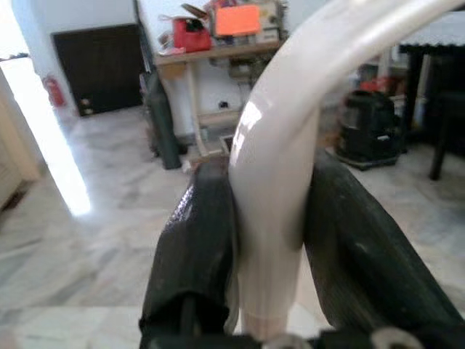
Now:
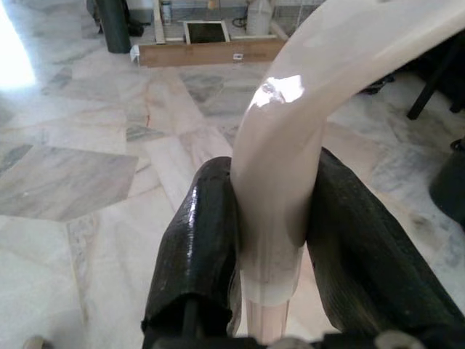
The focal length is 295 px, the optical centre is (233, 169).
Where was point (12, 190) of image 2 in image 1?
[110, 287]
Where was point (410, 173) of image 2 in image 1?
[449, 225]
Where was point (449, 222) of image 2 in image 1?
out of view
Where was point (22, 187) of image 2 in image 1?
[117, 283]
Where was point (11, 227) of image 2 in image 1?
[114, 316]
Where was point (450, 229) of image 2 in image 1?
out of view
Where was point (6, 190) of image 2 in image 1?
[105, 287]
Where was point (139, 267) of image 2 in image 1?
hidden
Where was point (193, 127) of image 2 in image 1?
hidden
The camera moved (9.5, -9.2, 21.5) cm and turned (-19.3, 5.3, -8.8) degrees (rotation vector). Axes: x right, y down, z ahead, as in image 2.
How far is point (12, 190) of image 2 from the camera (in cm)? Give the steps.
Match in image 1: (110, 287)
Lens distortion: small
Corrected for the turn = (110, 287) rotated by (19.3, -5.3, 8.8) degrees = (77, 164)
Disparity in x = 77 - 12 = 65 px
Pixels from centre = 77 - 233 = -156 px
Depth = (focal length * move right - pixels from centre * move ahead) / disparity = (295 * 9.5 - (-156) * 21.5) / 65 = (2802.5 - (-3354)) / 65 = 6156.5 / 65 = 94.7 cm
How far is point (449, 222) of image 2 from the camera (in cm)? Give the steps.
Match in image 1: out of view, so can't triangulate
Estimated depth ~ 99.6 cm
